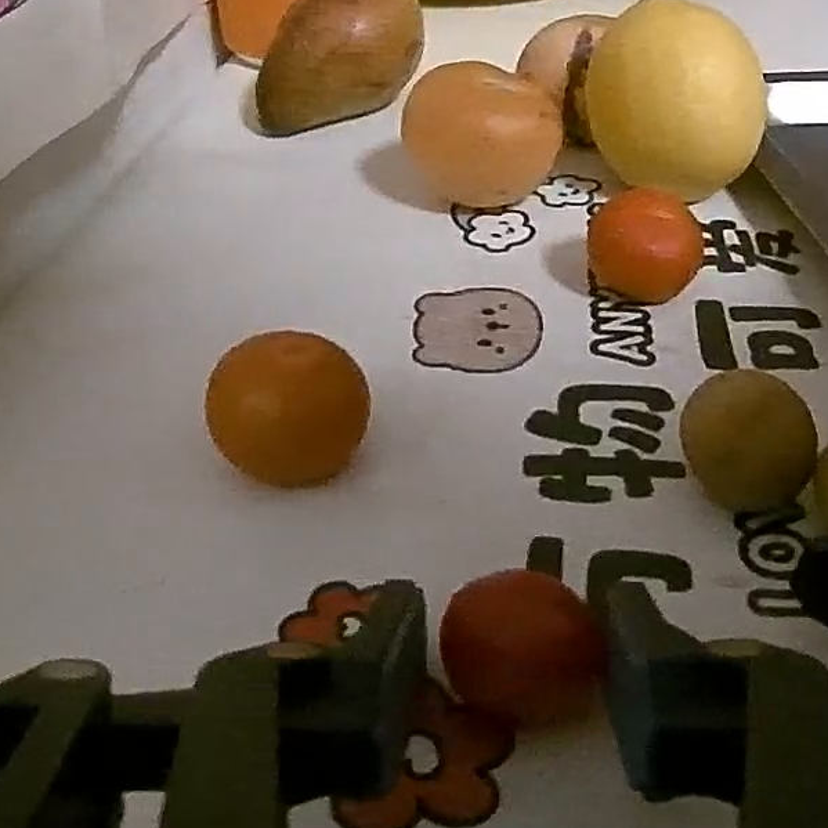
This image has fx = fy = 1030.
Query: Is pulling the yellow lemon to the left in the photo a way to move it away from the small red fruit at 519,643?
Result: no
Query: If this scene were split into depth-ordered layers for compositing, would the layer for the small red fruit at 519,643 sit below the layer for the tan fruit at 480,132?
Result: no
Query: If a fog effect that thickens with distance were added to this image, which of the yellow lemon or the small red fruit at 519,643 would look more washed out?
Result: the yellow lemon
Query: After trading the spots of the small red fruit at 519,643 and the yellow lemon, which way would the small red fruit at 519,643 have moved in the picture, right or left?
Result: right
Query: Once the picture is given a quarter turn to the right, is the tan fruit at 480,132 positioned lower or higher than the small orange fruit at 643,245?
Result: higher
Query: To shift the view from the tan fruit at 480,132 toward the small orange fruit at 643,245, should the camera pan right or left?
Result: right
